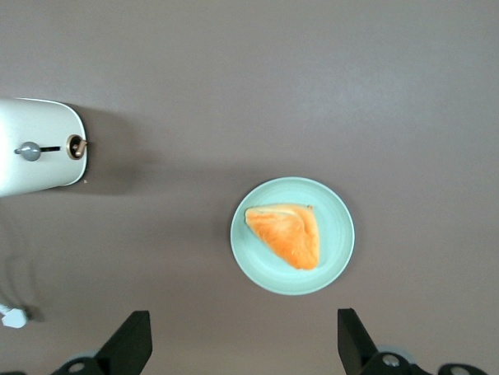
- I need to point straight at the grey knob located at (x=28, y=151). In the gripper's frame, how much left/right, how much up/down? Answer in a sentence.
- The gripper should go 11.3 inches to the left and 3.2 inches up.
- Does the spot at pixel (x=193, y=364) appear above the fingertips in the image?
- No.
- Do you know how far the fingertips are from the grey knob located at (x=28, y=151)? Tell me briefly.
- Looks like 15.2 inches.
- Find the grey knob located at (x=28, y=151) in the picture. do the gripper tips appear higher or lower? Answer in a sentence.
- The gripper tips are lower in the picture.
